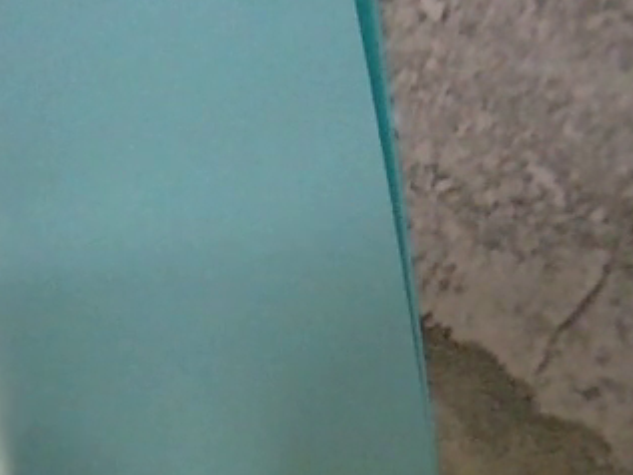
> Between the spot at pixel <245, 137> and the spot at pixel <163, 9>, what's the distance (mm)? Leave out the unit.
17
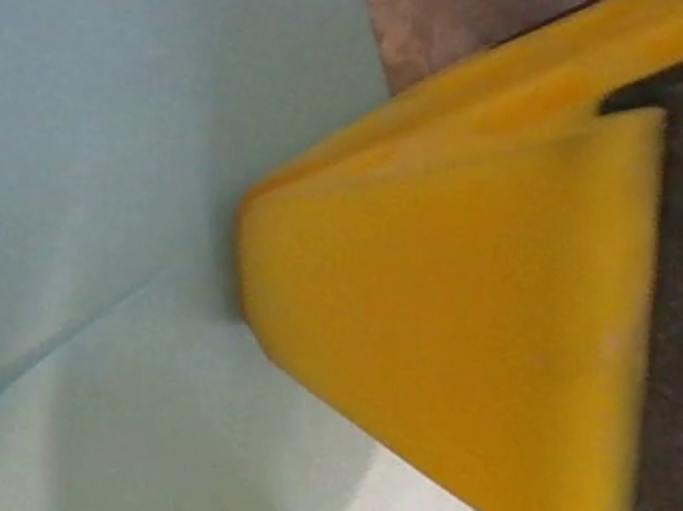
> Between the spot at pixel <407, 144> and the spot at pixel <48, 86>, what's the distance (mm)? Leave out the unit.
30
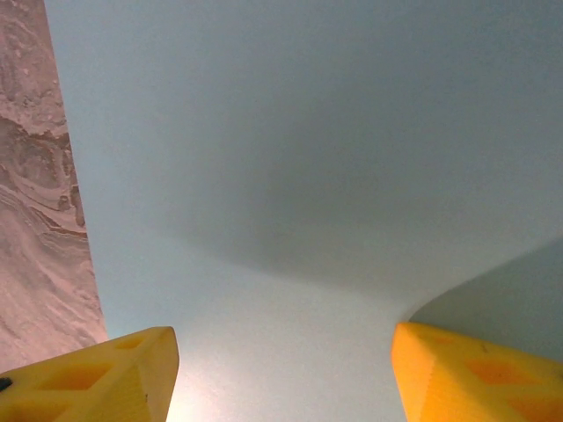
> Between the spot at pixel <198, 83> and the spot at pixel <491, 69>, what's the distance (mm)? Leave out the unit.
73
